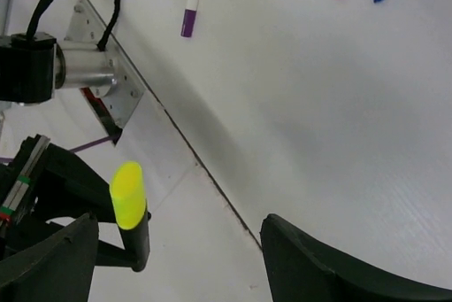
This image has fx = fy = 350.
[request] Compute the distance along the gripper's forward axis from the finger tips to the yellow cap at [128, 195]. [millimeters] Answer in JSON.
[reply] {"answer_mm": 30}
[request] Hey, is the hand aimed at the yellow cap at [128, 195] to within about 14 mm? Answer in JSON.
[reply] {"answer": false}
